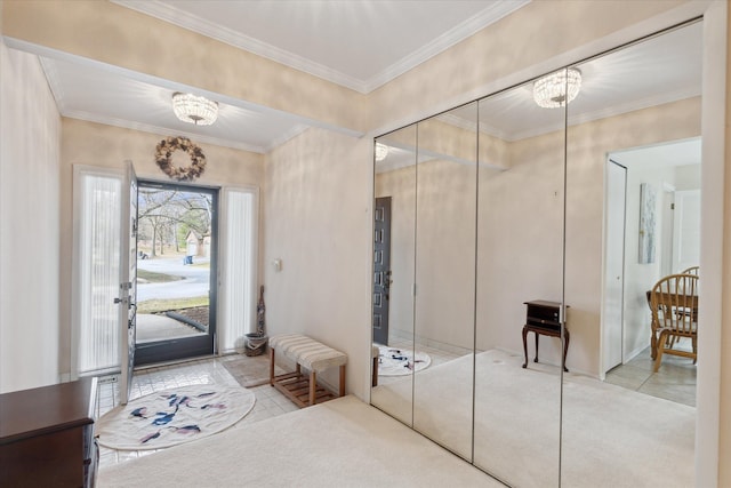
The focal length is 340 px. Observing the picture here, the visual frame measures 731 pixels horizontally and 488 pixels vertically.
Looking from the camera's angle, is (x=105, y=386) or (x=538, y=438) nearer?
(x=538, y=438)

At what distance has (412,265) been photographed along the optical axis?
109 inches

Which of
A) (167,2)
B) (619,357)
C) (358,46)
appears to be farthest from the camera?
(358,46)

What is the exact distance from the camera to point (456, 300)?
245 cm

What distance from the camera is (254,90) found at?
2.50 metres

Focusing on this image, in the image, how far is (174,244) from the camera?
447 centimetres

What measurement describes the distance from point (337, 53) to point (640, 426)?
9.59ft

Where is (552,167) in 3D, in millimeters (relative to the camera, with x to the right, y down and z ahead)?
(1034, -424, 1887)

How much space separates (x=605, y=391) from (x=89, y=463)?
2306 millimetres

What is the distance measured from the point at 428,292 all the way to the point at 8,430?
2268 mm

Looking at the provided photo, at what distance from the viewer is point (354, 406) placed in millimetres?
3000

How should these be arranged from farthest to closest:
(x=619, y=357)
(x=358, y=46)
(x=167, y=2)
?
1. (x=358, y=46)
2. (x=167, y=2)
3. (x=619, y=357)

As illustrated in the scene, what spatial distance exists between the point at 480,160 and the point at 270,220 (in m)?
3.35

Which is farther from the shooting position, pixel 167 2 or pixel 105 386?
pixel 105 386

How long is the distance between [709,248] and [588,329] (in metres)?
0.64

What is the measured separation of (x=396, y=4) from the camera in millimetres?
2033

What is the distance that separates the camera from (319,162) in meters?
3.77

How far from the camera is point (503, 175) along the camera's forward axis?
2.14 meters

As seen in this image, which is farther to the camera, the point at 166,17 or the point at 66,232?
the point at 66,232

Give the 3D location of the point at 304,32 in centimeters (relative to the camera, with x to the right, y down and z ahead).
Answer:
(-42, -145, 234)

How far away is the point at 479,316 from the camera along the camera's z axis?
7.48 ft

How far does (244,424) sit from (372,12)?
10.6 feet

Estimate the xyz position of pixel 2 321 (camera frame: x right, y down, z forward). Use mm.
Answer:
(-1902, 407, 1787)
